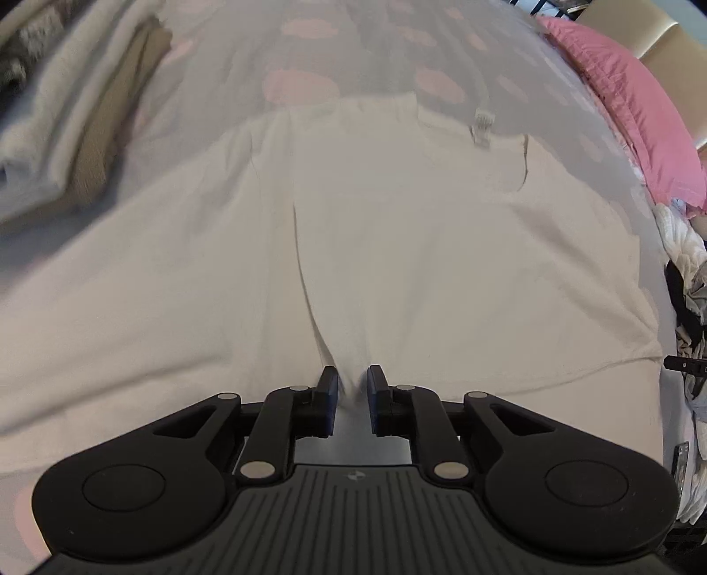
Question: Which is closest to the camera between point <553, 187> and point <362, 163>?
Answer: point <362, 163>

Question: When you look at this photo, can you tell me which of the two, the white cotton T-shirt located at <397, 248> or point <438, 437>, is positioned farther away from the camera that took it?
Answer: the white cotton T-shirt located at <397, 248>

Question: So how far away from us is point <301, 453> in this picture?
Answer: 15.8 centimeters

Question: So how far away from us is point <227, 297> in this picture?
Answer: 18.2 centimeters

Question: From where the camera sits, does point <398, 335> lie nearer than point <433, 442>?
Answer: no

Question: How far is the white cotton T-shirt located at <397, 248> from point <433, 442>?
Answer: 17.3 centimeters

Question: Compute the norm of the vector from point <227, 297> to point <553, 187>.
Answer: 37.2 centimeters

